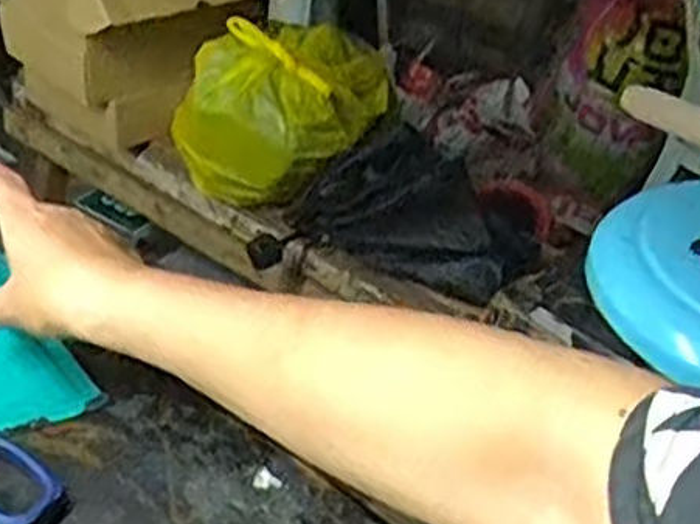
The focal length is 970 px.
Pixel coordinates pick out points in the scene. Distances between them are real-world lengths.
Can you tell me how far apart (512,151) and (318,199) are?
3.887 feet

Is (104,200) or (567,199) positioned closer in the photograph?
(104,200)

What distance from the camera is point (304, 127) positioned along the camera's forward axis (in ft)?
3.629

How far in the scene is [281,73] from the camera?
3.677 feet

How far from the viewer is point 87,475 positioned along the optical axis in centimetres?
46.3

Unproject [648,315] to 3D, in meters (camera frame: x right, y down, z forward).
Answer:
(0.216, 0.039, 0.709)

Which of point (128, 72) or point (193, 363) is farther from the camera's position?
point (128, 72)

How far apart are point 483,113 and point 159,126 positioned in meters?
1.101

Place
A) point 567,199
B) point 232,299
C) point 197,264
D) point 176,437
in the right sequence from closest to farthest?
point 232,299 < point 176,437 < point 197,264 < point 567,199

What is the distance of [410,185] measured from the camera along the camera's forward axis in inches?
42.16

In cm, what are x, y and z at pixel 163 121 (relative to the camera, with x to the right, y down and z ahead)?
(-25.4, -19.1, 132.6)

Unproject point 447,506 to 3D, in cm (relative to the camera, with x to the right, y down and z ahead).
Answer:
(3.5, 8.7, 34.2)

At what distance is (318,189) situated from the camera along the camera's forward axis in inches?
44.01

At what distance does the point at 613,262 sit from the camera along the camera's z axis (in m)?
0.748

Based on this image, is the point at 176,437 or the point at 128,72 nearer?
the point at 176,437

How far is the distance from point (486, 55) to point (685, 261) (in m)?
2.234

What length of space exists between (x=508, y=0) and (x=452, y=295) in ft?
5.725

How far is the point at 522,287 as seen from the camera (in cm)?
77.3

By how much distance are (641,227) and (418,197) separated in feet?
1.139

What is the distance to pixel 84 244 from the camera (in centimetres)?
47.9

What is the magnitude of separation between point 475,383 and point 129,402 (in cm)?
23.6

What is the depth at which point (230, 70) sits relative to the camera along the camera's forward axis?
3.507ft

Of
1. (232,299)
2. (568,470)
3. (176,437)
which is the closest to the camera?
(568,470)
